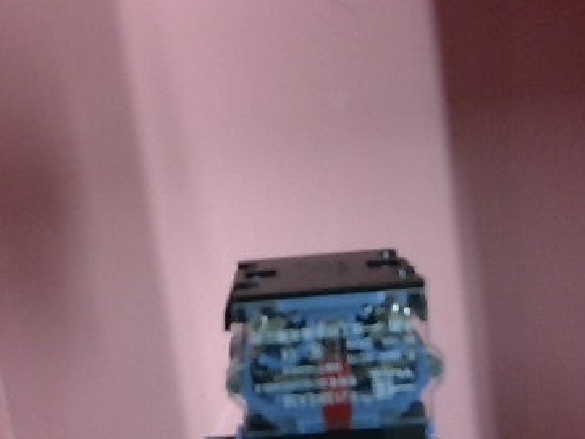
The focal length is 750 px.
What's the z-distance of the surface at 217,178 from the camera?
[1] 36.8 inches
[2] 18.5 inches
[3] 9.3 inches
[3] 9.3 inches
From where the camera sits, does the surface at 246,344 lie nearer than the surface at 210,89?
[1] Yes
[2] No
[1] Yes
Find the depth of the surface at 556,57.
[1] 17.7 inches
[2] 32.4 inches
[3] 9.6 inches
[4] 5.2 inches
[3] 9.6 inches
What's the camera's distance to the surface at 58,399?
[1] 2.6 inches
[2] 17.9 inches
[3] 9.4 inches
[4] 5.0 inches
[3] 9.4 inches
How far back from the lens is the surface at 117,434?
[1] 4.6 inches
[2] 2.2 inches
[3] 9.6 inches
[3] 9.6 inches
